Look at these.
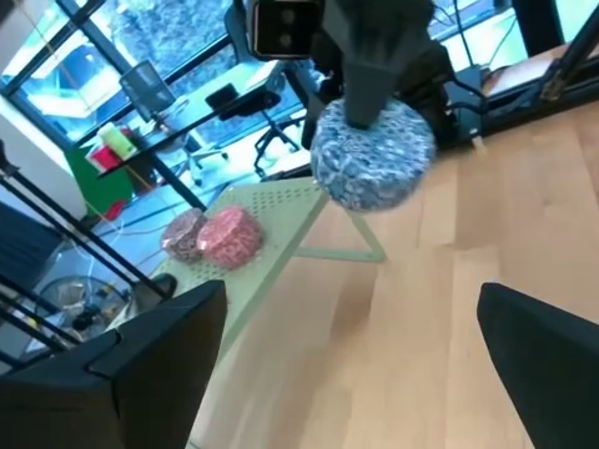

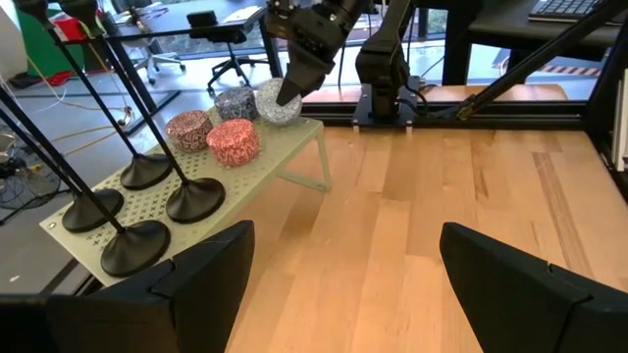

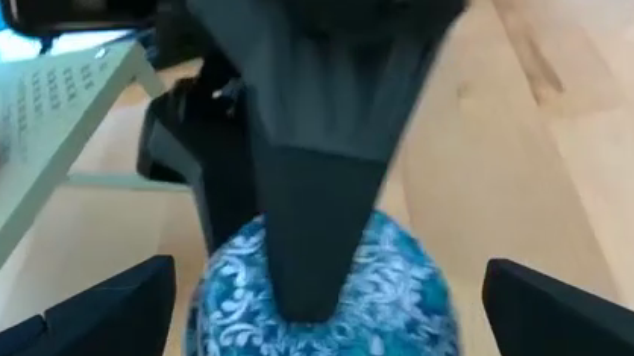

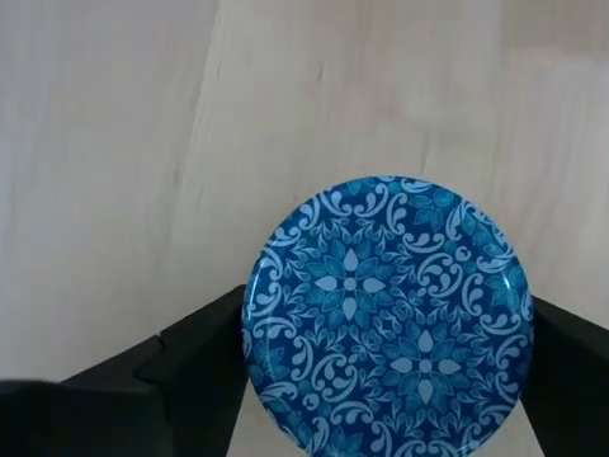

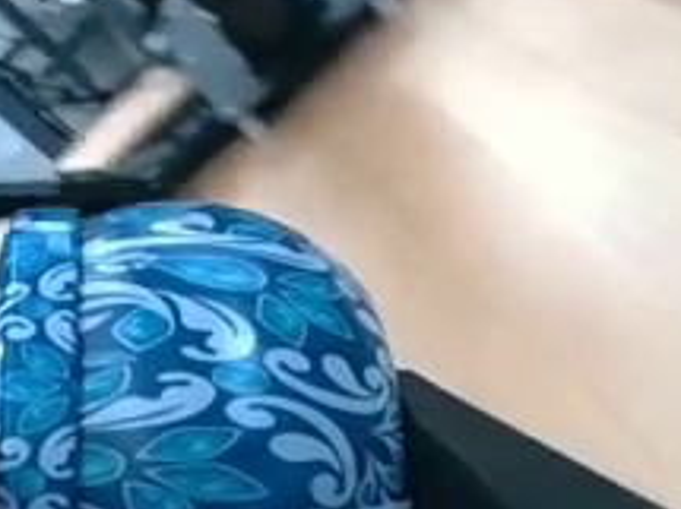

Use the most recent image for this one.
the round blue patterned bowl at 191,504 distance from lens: 8 cm
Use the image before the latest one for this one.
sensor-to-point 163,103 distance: 14 cm
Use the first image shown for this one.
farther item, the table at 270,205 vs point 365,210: The table at 270,205
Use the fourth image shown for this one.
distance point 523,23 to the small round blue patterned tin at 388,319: 12 cm
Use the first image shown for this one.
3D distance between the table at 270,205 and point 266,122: 339 cm
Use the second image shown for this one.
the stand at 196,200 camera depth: 35 cm
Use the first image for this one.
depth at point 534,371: 8 cm
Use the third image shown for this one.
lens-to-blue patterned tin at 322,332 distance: 10 cm
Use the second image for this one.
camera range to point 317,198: 54 cm
